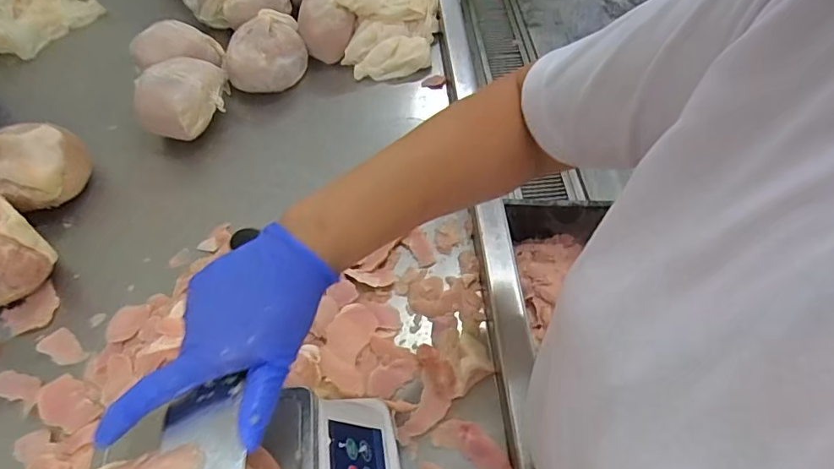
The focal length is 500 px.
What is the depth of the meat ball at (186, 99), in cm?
80.1
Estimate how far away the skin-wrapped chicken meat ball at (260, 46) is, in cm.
86.7
